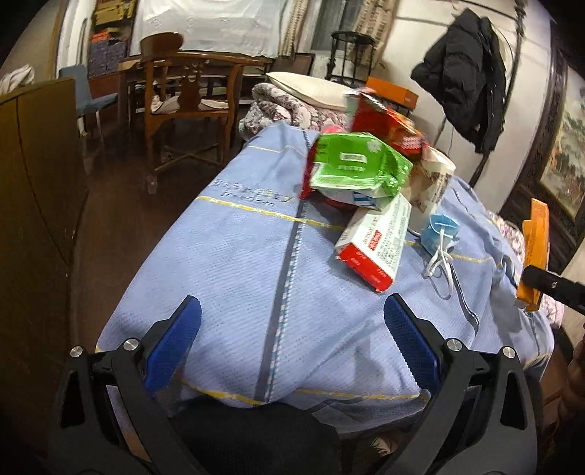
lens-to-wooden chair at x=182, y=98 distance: 74 centimeters.
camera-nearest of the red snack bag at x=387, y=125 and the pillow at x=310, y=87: The red snack bag.
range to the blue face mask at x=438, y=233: 18 centimeters.
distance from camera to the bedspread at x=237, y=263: 15 centimeters.
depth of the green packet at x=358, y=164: 17 centimeters.
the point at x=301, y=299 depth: 14 centimeters.
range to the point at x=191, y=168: 121 centimeters.
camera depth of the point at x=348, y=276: 16 centimeters.
